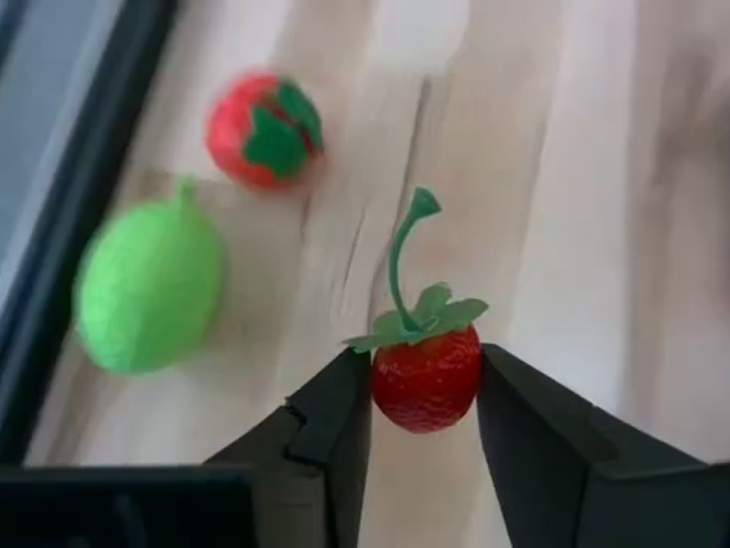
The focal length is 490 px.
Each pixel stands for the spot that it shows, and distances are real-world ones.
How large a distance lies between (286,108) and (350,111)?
45 millimetres

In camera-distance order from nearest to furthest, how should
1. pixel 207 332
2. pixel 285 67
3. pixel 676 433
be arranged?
pixel 676 433
pixel 207 332
pixel 285 67

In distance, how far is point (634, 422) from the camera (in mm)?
181

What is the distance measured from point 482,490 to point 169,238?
0.150 meters

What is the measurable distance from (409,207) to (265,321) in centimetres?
7.8

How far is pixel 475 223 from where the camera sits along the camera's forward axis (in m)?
0.206

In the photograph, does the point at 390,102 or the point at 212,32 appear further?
the point at 212,32

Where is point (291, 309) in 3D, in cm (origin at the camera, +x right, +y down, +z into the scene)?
(-3.1, 1.5, 20.8)

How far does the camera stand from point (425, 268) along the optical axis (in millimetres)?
204

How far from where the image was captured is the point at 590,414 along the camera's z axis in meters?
0.071

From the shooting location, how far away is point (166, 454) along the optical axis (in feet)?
0.663

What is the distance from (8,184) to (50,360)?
3.44 inches

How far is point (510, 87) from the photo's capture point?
0.217 m

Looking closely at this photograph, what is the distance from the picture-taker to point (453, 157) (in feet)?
0.700

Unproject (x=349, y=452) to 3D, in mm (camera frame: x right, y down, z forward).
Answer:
(-2, 26, 70)

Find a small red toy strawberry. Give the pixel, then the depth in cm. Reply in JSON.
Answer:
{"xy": [425, 378], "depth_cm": 9.4}

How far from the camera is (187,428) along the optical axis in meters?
0.203

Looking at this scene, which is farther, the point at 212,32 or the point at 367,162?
the point at 212,32
